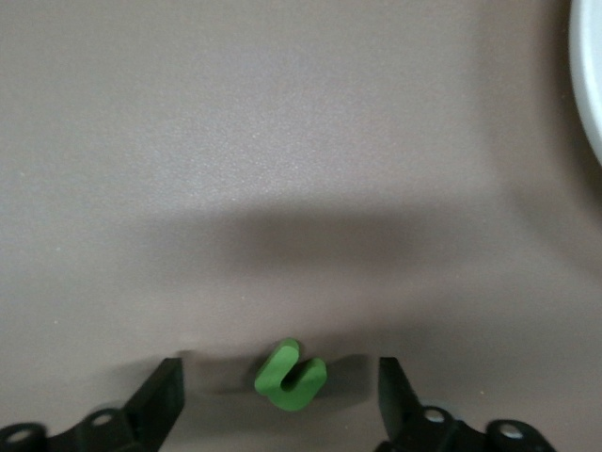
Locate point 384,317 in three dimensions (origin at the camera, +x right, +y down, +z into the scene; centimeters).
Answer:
(3.3, 3.7, 15.2)

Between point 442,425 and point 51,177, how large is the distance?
0.542 ft

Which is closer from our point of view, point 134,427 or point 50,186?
point 134,427

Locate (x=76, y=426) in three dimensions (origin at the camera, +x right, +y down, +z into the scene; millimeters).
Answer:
(-65, 56, 104)

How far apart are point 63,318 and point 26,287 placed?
0.019 m

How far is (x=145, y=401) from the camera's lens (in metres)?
0.117

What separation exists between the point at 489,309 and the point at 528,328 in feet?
0.062

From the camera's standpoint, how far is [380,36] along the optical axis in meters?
0.141

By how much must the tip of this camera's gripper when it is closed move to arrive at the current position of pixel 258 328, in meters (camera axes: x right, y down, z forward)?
(-0.009, -0.022, -0.013)

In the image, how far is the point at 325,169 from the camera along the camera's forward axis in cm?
14.6

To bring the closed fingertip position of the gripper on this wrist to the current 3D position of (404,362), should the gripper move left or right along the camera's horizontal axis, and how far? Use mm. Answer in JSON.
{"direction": "right", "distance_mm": 53}

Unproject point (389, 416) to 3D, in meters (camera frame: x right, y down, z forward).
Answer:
(0.030, 0.066, 0.128)

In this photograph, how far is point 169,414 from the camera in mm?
138

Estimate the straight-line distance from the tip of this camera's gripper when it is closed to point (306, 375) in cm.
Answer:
2.1

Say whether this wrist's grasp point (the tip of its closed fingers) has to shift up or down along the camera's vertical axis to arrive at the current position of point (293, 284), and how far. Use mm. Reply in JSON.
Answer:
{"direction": "up", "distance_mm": 40}

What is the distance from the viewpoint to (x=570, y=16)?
14.2 cm

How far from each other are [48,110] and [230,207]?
81 millimetres

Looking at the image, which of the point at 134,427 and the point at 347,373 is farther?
the point at 347,373

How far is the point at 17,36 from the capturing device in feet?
0.458

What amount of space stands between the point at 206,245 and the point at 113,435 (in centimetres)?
7.1

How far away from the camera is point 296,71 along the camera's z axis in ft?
0.466

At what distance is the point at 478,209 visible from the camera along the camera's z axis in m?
0.148

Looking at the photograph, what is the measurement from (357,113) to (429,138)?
30 millimetres

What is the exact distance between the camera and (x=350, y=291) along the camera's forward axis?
15.1 centimetres

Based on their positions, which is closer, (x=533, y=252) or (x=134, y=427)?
(x=134, y=427)
